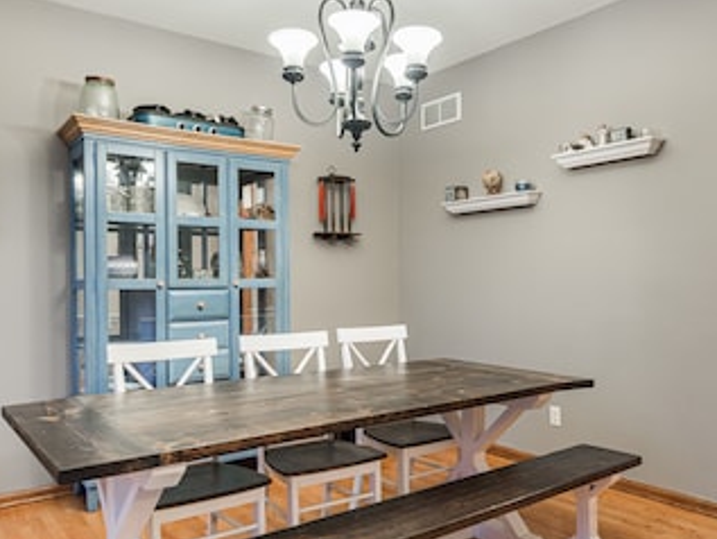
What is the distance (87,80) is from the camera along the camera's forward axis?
10.5 ft

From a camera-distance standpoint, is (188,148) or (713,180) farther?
(188,148)

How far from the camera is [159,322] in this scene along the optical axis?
3292 millimetres

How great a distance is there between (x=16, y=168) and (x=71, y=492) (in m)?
1.70

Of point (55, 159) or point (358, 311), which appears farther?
point (358, 311)

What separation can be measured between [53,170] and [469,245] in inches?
98.3

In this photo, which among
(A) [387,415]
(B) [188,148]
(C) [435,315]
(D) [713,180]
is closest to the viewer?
(A) [387,415]

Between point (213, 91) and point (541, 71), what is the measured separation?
77.3 inches

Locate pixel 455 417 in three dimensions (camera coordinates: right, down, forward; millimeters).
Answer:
(447, 682, 2802)

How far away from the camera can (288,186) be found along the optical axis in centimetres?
377

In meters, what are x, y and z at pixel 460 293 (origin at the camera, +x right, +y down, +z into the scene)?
(0.69, 0.17, 4.20)

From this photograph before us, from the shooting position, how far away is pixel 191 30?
3688 mm

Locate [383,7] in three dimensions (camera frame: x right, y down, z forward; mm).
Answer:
(137, -1382, 3380)

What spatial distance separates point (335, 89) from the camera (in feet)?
7.70

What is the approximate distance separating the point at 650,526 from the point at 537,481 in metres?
0.93

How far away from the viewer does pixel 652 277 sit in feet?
10.2

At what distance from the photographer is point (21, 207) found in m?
3.22

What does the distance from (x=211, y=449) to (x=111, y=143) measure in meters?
2.10

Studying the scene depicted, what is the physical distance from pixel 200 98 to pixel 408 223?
170 cm

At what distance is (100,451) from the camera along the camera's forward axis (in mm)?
1490

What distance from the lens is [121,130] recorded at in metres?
3.15

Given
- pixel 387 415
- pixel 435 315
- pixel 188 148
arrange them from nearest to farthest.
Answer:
pixel 387 415 < pixel 188 148 < pixel 435 315

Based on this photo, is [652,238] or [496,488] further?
[652,238]
